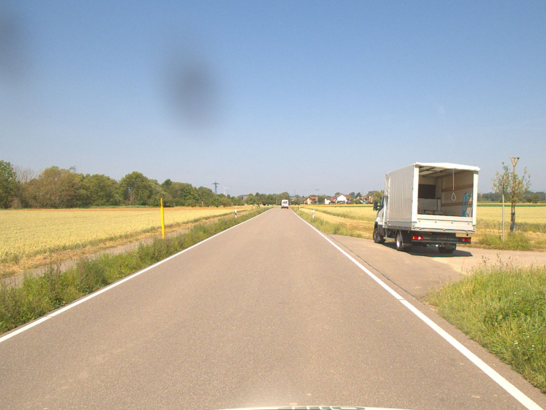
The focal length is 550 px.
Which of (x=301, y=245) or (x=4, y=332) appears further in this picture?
(x=301, y=245)

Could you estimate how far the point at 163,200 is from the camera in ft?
73.1

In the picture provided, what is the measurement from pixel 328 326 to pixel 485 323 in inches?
74.4

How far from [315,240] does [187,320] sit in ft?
51.7

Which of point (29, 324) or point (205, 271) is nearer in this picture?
point (29, 324)

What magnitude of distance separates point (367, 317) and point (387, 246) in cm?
1349

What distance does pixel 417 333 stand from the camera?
649cm

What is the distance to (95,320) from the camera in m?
7.58

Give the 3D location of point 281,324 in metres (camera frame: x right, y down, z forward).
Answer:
(0.11, 1.43, 6.92)

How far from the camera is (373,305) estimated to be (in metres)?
8.32

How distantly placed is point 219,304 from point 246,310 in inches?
27.1

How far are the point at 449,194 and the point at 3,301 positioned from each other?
16241mm

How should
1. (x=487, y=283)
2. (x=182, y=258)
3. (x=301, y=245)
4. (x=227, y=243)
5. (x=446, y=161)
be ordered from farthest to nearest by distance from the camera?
(x=227, y=243) → (x=301, y=245) → (x=446, y=161) → (x=182, y=258) → (x=487, y=283)

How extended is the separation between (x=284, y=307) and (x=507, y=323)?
317 cm

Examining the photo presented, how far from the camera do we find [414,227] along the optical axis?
17.6 metres

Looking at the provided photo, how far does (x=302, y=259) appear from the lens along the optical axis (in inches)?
590

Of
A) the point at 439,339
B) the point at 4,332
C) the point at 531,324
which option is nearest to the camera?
the point at 531,324

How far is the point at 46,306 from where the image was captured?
8569 mm

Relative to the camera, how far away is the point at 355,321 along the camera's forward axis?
720 cm

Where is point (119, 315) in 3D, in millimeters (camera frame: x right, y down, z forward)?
(-2198, 1506, 8012)

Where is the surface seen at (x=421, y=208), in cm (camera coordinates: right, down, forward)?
(557, 12, 2046)

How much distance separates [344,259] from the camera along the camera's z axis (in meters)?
15.1

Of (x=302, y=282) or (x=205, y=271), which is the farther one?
(x=205, y=271)
